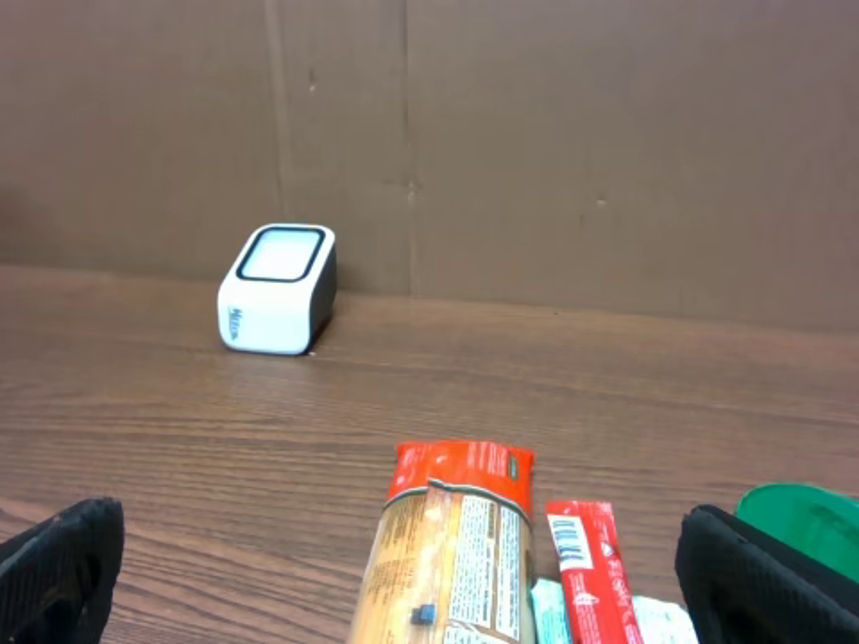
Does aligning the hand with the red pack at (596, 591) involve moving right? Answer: yes
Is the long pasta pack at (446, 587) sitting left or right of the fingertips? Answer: right
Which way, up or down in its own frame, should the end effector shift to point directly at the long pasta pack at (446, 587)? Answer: down
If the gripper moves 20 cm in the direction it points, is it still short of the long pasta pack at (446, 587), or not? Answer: no
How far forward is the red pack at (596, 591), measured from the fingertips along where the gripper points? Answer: 0.107 m
